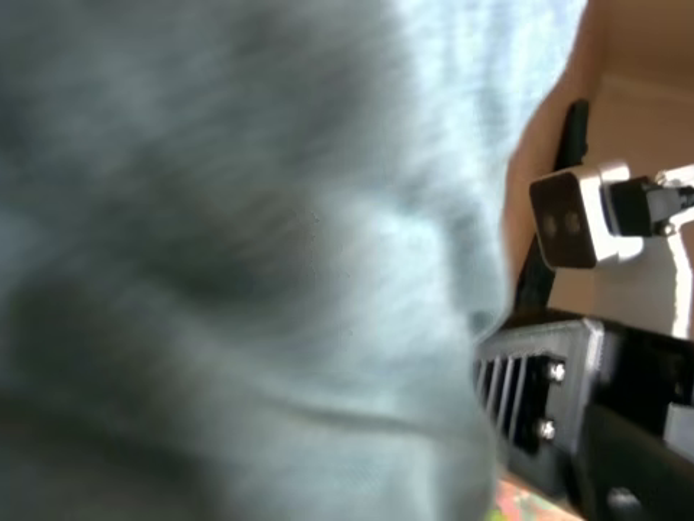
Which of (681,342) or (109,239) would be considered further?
(681,342)

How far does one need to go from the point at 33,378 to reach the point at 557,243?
188 millimetres

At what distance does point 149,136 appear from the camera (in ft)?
0.244

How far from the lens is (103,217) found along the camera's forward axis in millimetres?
73

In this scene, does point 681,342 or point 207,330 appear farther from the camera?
point 681,342

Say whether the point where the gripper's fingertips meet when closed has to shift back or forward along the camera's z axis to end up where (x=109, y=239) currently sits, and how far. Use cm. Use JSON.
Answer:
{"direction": "back", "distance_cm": 2.1}

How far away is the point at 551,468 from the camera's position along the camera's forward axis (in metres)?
0.157

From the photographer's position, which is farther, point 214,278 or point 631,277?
point 631,277

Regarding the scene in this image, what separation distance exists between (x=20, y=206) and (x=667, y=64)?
34.03 inches

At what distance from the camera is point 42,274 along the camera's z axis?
0.224ft

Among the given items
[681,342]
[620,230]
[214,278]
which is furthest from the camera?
[620,230]

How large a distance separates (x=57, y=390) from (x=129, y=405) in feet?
0.036

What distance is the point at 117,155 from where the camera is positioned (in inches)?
2.84

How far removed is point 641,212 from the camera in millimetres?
159

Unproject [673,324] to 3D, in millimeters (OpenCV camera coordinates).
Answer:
(119, 23, 161)

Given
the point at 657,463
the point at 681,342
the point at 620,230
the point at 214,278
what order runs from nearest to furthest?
the point at 657,463, the point at 214,278, the point at 681,342, the point at 620,230

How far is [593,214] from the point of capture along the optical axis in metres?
0.174

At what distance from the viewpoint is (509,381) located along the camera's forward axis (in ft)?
0.535

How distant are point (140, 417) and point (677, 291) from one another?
174 mm

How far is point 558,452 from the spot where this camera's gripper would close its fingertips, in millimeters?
97

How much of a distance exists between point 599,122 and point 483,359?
0.808 metres

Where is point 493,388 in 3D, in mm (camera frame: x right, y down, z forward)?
(52, 46, 164)

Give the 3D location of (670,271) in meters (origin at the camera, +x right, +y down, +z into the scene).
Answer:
(0.117, 0.004, 0.161)

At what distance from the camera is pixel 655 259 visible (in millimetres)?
164

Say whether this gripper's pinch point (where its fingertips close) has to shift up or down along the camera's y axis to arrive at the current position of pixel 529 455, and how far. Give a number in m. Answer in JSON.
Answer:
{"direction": "down", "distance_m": 0.034}

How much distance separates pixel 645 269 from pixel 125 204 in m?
0.174

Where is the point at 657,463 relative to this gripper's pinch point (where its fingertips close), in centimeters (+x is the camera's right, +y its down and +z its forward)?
(4.0, -0.4, -2.9)
